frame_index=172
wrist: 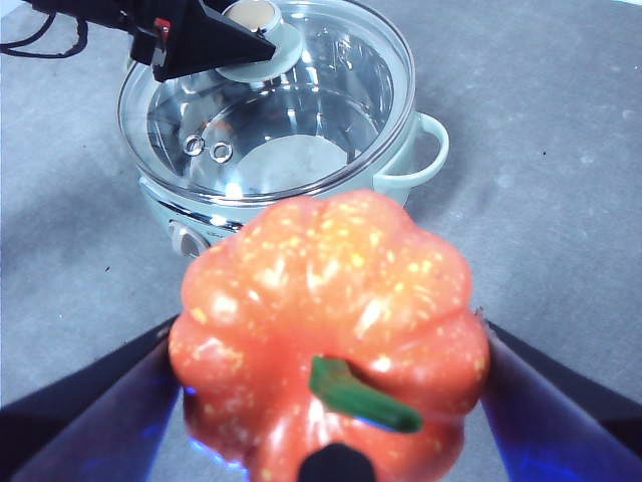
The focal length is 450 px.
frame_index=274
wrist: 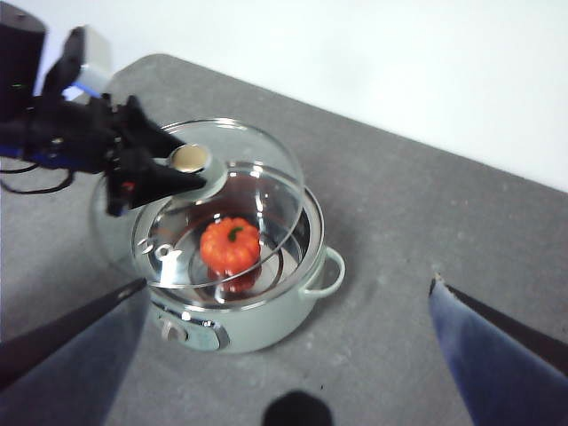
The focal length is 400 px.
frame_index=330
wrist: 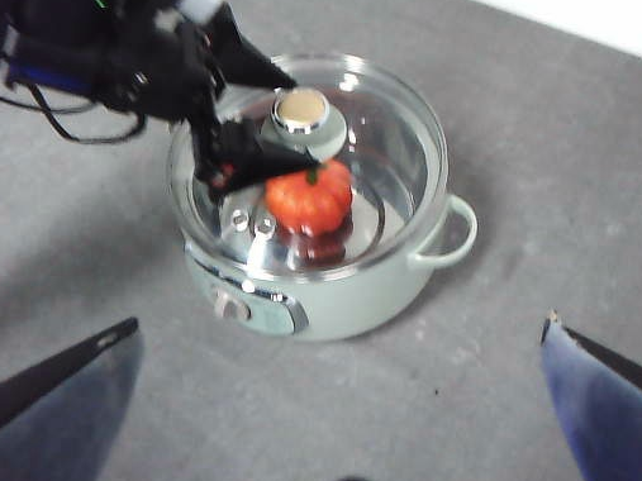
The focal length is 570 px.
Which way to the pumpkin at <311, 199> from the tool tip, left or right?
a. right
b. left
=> b
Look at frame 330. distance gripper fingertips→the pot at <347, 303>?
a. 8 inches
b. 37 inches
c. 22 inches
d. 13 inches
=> d
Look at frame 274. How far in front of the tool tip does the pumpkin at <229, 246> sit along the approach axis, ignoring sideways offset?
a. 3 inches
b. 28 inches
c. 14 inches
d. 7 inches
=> c
